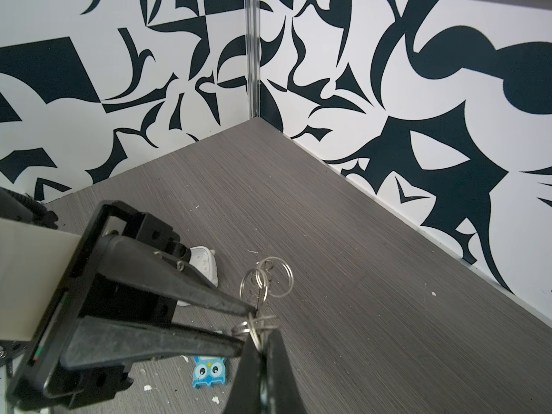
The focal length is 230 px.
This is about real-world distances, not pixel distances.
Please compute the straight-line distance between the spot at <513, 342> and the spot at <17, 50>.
Looks like 1.055 m.

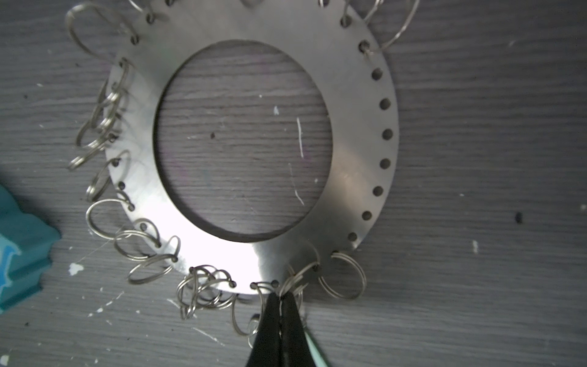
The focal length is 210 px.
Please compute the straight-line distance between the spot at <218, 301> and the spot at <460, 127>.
Looks like 0.142 m.

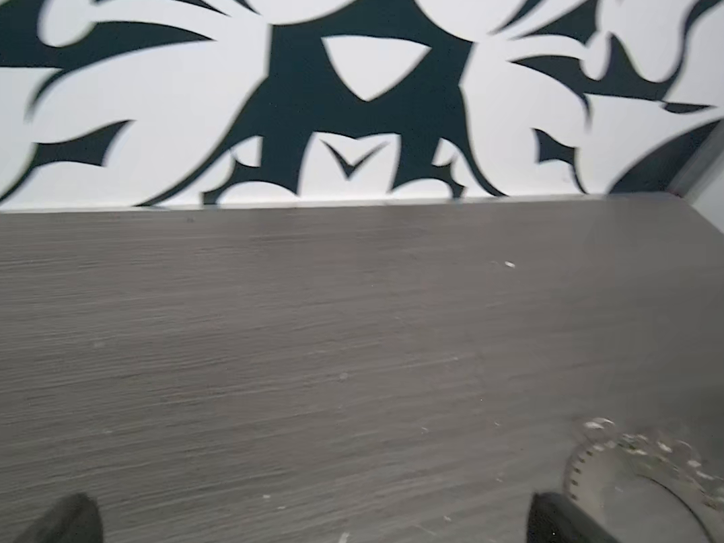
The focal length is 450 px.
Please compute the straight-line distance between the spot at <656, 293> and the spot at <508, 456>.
Looks like 0.327 m.

